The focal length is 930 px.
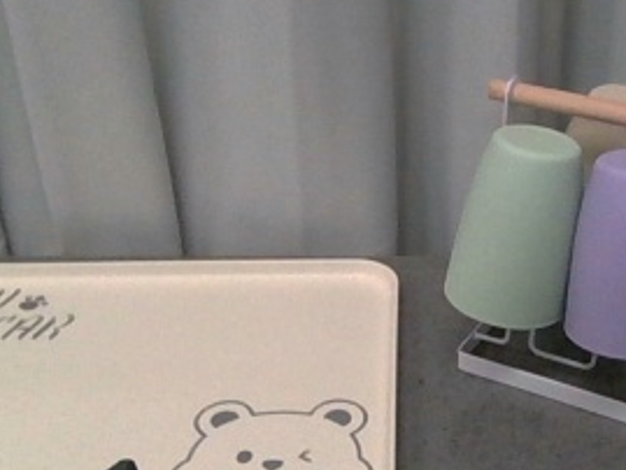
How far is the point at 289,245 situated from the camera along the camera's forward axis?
30.15 inches

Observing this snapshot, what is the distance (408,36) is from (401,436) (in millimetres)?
310

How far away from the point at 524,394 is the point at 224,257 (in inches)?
11.73

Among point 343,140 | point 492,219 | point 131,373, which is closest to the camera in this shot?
point 492,219

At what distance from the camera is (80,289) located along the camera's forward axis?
75.3 centimetres

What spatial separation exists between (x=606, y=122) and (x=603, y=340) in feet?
0.447

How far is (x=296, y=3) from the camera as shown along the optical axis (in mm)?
659

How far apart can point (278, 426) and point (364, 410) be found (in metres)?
0.055

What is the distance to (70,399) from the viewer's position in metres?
0.624

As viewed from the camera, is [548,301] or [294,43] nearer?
[548,301]

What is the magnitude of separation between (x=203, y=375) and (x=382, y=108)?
0.807ft

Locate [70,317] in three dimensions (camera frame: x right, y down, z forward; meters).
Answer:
(-0.177, 0.062, 0.714)

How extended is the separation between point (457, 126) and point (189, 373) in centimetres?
27.6

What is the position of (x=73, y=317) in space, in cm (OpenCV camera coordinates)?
(-17.6, 6.2, 71.4)

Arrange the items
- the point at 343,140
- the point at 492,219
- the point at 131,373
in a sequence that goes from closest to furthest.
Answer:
1. the point at 492,219
2. the point at 131,373
3. the point at 343,140

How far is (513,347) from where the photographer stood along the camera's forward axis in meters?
0.611

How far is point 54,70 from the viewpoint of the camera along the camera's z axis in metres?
0.705

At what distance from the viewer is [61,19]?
2.246ft

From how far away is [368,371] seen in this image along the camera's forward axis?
0.624 meters

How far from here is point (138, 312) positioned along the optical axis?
714 millimetres

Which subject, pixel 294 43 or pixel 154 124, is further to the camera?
pixel 154 124

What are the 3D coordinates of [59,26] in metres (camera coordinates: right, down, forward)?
(-0.176, -0.146, 0.688)
